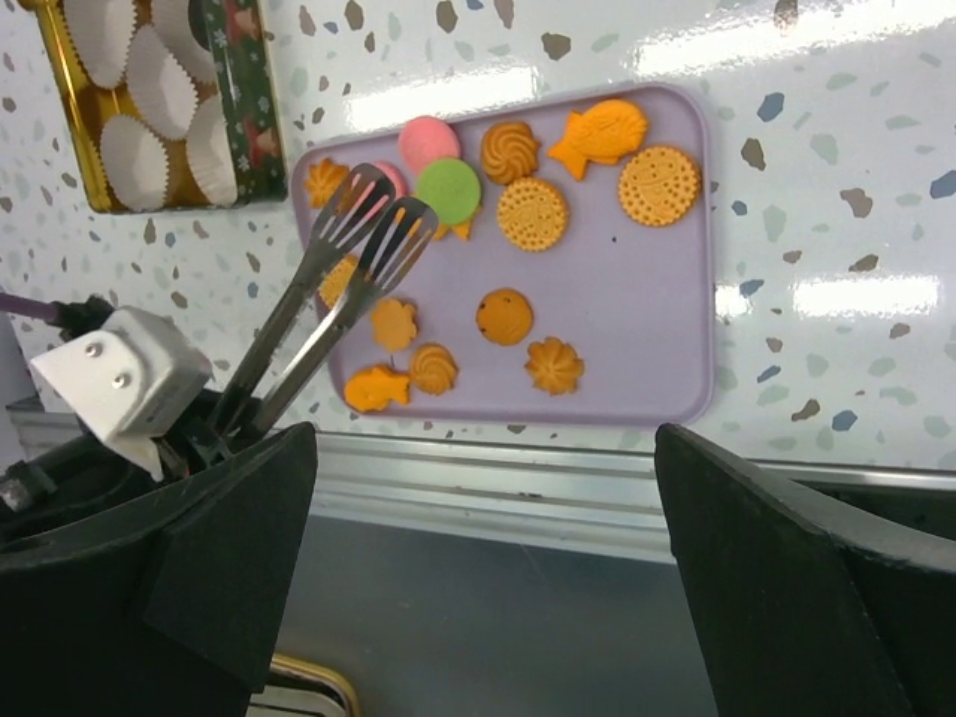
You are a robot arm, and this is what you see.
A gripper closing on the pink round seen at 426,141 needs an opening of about 3 centimeters.
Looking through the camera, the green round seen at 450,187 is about 39 centimeters away.
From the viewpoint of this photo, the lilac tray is 39 centimeters away.
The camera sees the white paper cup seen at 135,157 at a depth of 48 centimeters.
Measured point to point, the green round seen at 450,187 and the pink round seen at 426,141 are 4 centimeters apart.
